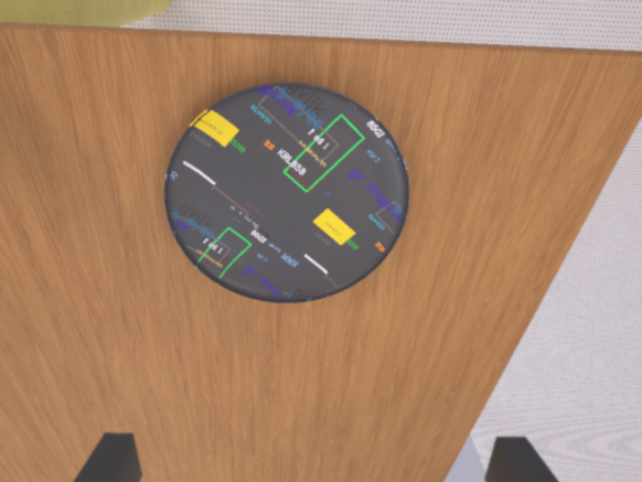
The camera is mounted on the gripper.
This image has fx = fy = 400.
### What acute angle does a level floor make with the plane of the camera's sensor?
33°

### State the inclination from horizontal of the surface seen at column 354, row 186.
0°

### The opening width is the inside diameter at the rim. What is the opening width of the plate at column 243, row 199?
26 cm

